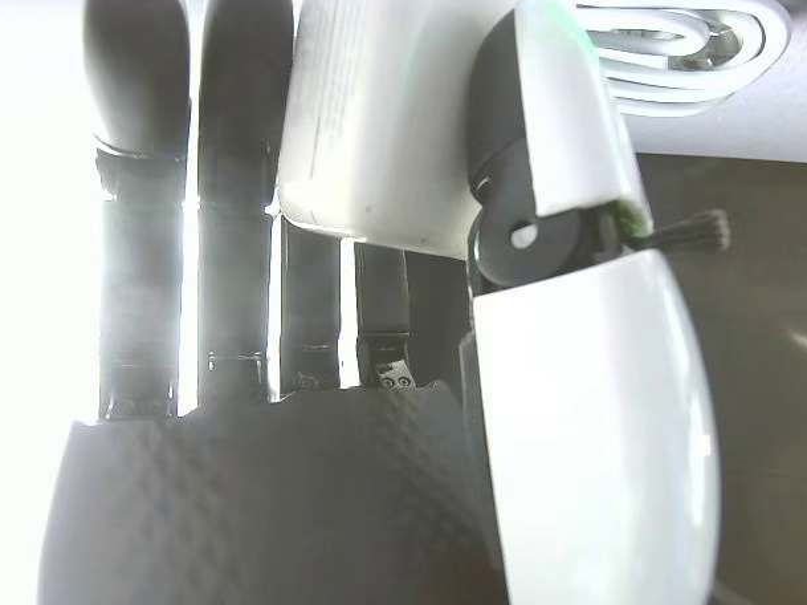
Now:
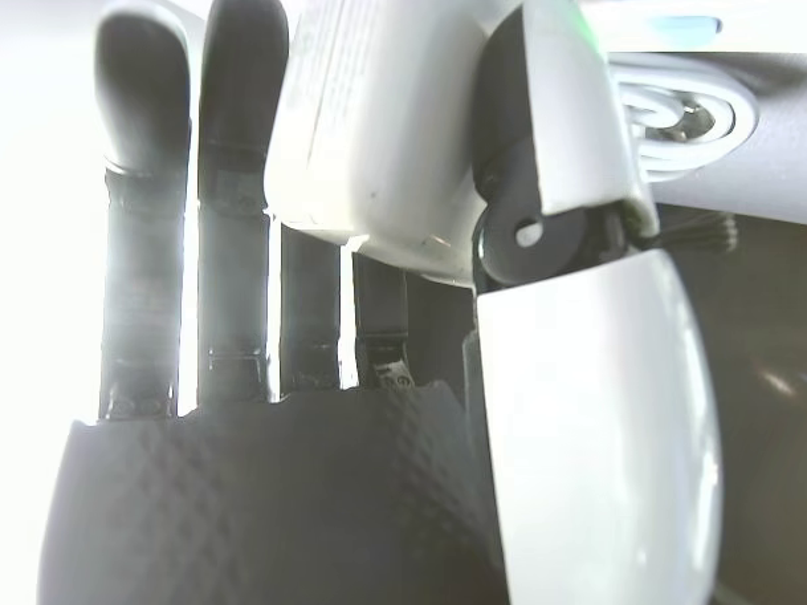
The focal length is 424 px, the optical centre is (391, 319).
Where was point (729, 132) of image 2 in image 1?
[758, 53]
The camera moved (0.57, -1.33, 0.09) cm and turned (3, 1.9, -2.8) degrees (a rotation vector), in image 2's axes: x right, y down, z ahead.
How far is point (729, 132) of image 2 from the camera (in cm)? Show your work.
In image 1: (758, 53)
Lens distortion: too large to triangulate
Estimated depth ≈ 18.1 cm
